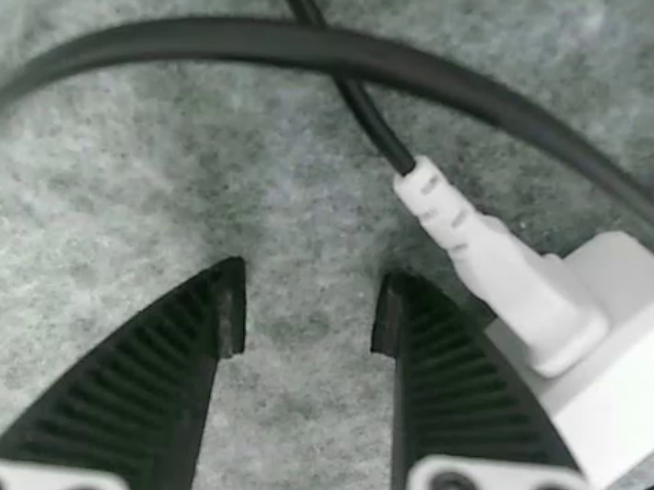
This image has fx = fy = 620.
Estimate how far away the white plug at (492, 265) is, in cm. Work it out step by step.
True size ≈ 4.0 cm
Endpoints: (404, 176), (583, 356)
Size in pixels = √((583 - 404)² + (356 - 176)²) = 254 px
Depth = focal length × true size / size in pixels = 620 × 4.0 / 254 = 9.8 cm
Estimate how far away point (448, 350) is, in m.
0.10
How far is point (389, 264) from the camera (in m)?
0.12
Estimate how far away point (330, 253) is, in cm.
12.3
